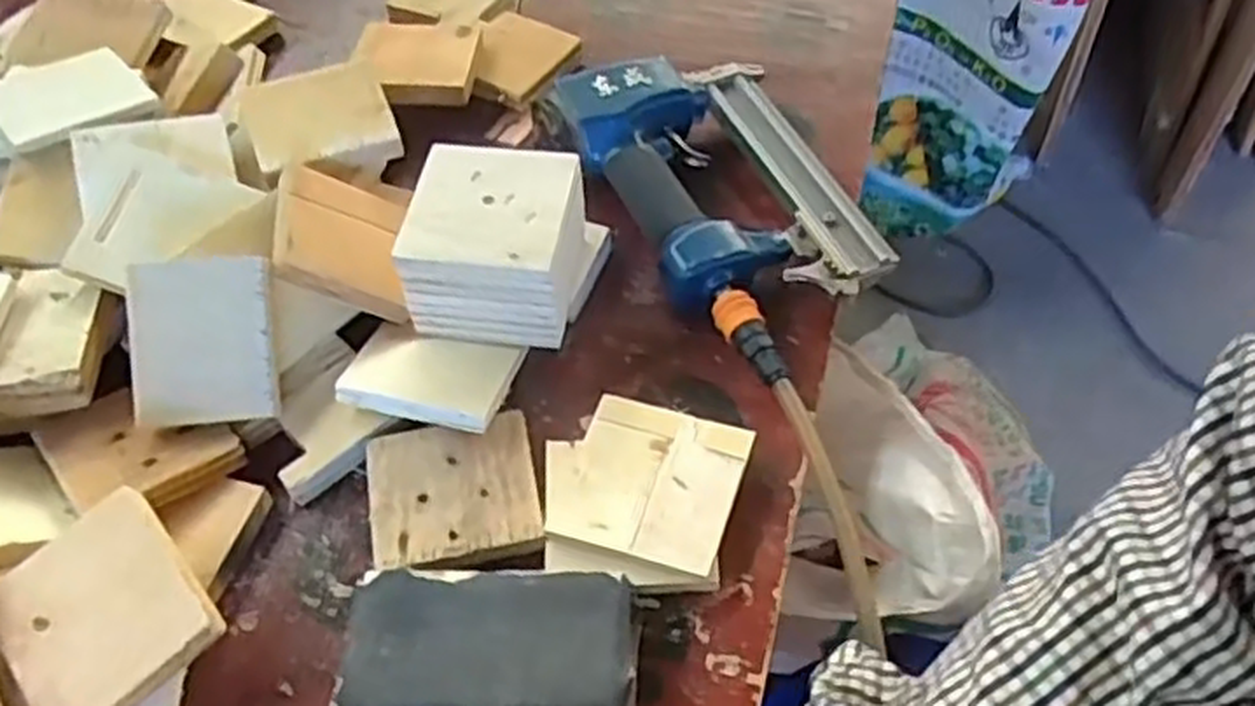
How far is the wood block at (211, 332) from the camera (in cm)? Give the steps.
Endpoints: (201, 257), (201, 424)
Physical span: about 9.2 cm
Apparent span = 424 - 257 = 167 px
Focal length: about 970 px
Depth = focal length * physical span / apparent span = 970 * 9.2 / 167 = 53.4 cm
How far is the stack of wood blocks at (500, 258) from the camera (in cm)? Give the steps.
Endpoints: (490, 147), (491, 343)
Physical span: about 11.8 cm
Apparent span = sqrt((491 - 490)^2 + (343 - 147)^2) = 196 px
Depth = focal length * physical span / apparent span = 970 * 11.8 / 196 = 58.4 cm
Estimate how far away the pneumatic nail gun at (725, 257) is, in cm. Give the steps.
Endpoints: (563, 74), (789, 377)
Physical span: about 24.5 cm
Apparent span = sqrt((789 - 563)^2 + (377 - 74)^2) = 378 px
Depth = focal length * physical span / apparent span = 970 * 24.5 / 378 = 62.9 cm
